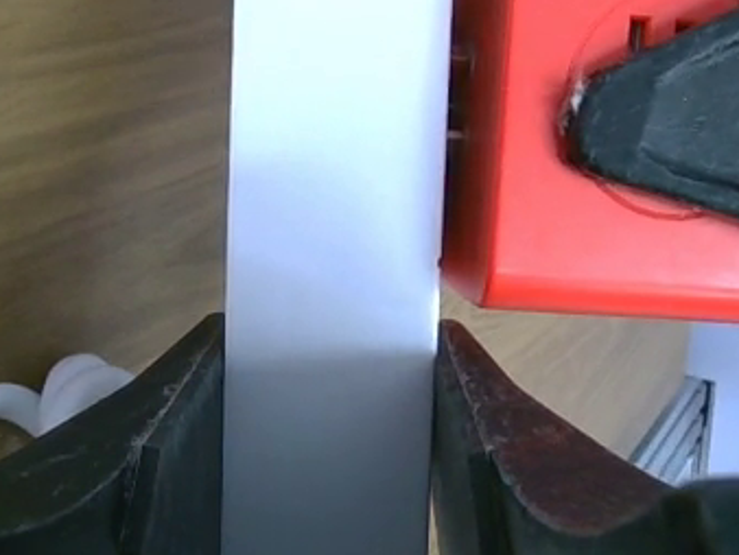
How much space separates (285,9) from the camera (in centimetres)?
11.5

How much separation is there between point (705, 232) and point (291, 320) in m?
0.056

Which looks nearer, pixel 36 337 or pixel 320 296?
pixel 320 296

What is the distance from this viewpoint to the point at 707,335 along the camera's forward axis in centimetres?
72.4

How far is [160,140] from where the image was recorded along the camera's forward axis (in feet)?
0.620

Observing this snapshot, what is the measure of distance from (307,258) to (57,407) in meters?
0.075

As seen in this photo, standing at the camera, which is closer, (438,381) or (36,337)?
(438,381)

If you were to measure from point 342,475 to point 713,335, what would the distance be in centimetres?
66.9

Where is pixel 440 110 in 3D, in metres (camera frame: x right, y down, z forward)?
(0.010, -0.023, 0.116)

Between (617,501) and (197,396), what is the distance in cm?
5.8

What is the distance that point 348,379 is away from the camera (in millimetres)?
120

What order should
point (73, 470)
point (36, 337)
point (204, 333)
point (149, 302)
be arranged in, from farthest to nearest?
point (149, 302) > point (36, 337) > point (204, 333) > point (73, 470)

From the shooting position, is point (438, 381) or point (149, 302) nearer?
point (438, 381)

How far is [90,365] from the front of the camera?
174mm

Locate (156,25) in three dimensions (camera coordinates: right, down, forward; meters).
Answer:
(-0.046, -0.055, 0.182)

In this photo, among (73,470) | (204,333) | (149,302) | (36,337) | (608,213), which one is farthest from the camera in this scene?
(149,302)

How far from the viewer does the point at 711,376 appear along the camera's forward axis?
2.419 feet

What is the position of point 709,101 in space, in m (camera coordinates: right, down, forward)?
(0.041, -0.021, 0.103)

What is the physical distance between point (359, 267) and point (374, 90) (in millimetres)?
24

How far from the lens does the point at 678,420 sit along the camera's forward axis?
2.257 ft

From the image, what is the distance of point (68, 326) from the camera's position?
17.8 centimetres

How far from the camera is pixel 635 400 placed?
0.571 metres
